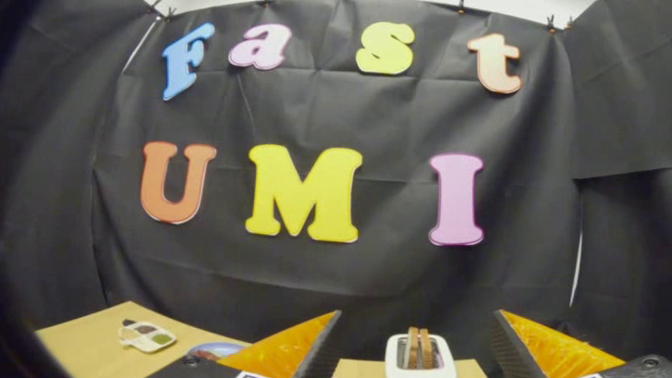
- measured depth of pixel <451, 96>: 35 inches
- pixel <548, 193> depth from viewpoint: 29 inches
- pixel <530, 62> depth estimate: 33 inches
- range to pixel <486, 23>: 36 inches
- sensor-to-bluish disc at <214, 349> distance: 24 inches
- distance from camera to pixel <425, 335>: 19 inches
